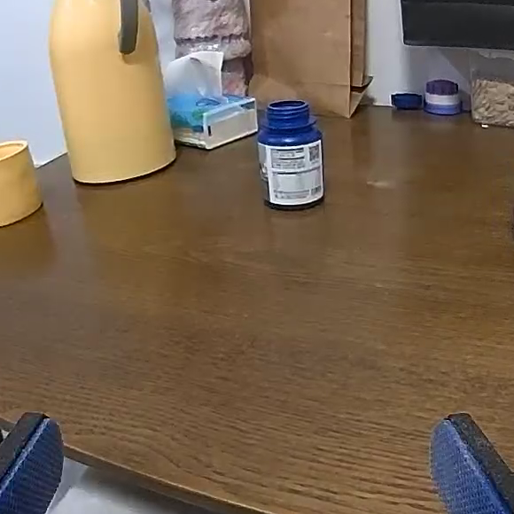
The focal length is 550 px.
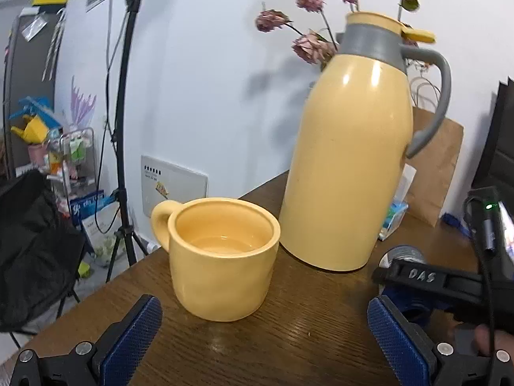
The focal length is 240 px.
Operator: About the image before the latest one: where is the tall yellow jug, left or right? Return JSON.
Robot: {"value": "left"}
